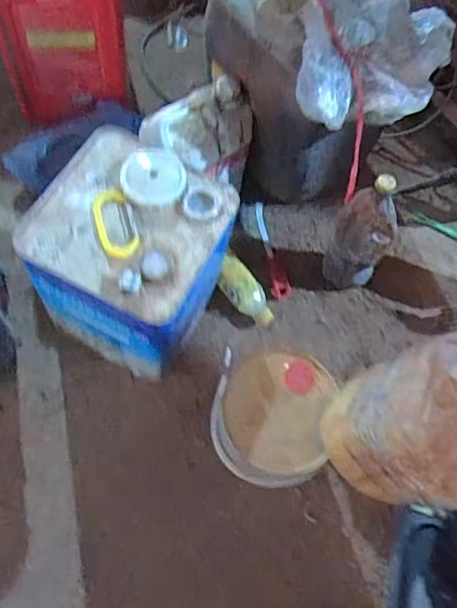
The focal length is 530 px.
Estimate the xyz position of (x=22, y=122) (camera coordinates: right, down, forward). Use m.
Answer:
(-0.464, -0.410, 1.164)

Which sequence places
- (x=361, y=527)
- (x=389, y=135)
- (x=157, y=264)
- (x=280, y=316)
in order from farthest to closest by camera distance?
(x=389, y=135), (x=280, y=316), (x=361, y=527), (x=157, y=264)

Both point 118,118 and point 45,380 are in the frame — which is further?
point 118,118

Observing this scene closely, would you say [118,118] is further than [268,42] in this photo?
Yes

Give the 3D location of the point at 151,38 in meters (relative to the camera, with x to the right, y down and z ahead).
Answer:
(-0.188, -0.652, 1.238)

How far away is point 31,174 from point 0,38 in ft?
0.90

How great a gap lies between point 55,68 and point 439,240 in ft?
2.79

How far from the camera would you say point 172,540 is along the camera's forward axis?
889mm

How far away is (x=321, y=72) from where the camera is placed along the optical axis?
29.41 inches

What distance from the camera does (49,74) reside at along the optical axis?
3.348 ft

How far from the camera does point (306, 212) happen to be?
3.611 ft

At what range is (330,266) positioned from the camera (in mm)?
1080

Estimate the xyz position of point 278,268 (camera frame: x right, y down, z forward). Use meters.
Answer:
(0.101, -0.072, 1.046)

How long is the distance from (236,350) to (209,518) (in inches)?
11.14

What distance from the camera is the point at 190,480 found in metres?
0.92

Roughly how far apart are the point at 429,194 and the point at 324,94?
0.46 metres

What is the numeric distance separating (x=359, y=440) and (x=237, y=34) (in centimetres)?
62.5

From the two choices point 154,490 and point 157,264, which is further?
point 154,490

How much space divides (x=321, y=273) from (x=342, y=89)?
39.6 centimetres

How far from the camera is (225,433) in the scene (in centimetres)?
75.2

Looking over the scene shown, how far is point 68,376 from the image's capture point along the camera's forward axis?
93.2 centimetres

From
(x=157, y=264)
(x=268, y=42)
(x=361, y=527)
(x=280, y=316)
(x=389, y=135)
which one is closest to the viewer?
(x=157, y=264)

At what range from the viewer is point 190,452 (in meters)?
0.94
